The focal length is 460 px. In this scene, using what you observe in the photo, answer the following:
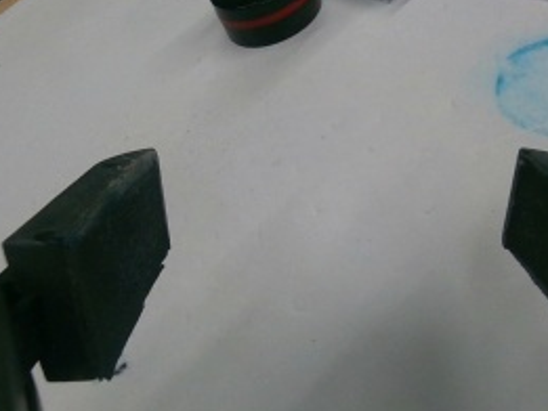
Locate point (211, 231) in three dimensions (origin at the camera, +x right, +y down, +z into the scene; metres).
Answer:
(-0.023, 0.010, 0.171)

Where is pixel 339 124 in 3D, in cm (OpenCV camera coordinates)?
(2.6, -3.2, 17.8)

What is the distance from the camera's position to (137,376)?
0.15m

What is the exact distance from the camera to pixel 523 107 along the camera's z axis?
151 millimetres

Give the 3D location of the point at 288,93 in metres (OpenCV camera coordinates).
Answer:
(0.007, -0.049, 0.199)

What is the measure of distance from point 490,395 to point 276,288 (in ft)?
0.23

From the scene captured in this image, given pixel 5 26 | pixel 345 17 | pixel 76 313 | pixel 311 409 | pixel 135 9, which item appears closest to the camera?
pixel 76 313

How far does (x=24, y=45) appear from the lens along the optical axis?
0.33 m

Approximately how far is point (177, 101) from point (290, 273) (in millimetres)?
117

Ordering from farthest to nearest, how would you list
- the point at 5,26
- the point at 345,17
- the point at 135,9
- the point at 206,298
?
the point at 5,26 > the point at 135,9 > the point at 345,17 > the point at 206,298

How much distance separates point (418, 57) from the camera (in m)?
0.18

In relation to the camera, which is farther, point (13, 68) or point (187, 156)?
point (13, 68)

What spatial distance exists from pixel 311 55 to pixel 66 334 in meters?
0.17

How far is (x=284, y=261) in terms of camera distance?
15.2cm

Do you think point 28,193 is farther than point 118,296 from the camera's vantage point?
Yes

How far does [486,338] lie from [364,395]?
0.04m

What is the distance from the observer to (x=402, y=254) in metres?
0.14

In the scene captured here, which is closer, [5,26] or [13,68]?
[13,68]

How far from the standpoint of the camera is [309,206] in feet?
0.53

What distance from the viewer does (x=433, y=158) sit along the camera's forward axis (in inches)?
6.05

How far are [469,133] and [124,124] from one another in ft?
0.53

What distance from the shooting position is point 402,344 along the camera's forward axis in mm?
123

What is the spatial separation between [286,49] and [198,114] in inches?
2.07
